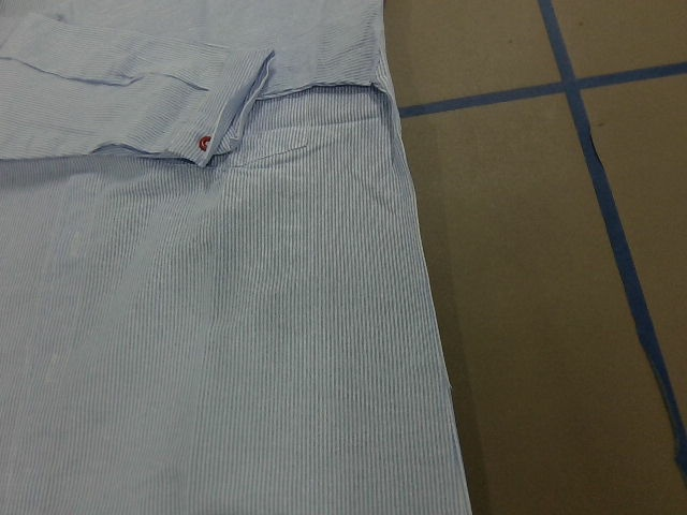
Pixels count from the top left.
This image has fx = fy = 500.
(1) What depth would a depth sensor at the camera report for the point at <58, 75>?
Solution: 45.1 centimetres
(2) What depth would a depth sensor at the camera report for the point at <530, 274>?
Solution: 31.6 centimetres
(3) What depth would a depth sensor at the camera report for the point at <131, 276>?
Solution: 35.9 centimetres
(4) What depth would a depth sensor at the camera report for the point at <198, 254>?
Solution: 35.6 centimetres
